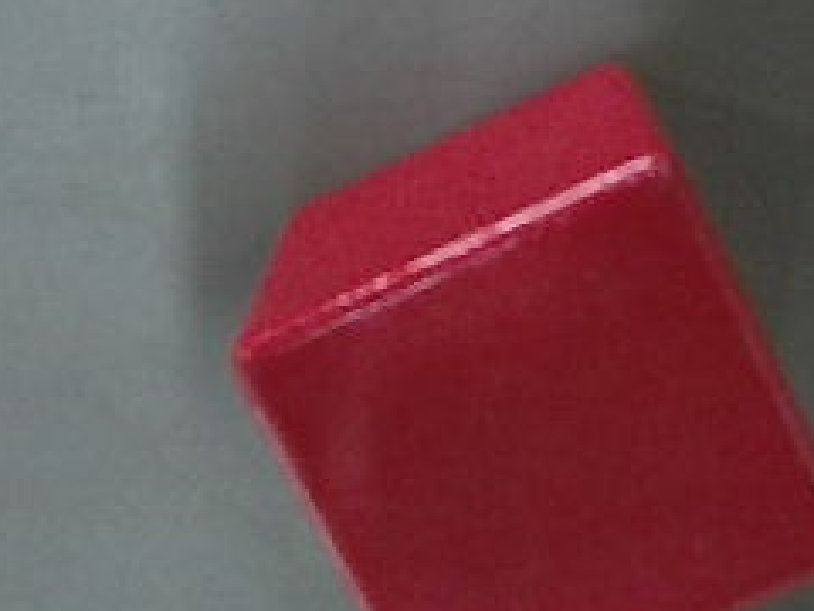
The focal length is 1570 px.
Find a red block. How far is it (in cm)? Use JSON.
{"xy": [517, 388], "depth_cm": 15.5}
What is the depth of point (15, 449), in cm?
20.8
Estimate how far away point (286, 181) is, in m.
0.20
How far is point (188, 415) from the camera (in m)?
0.21
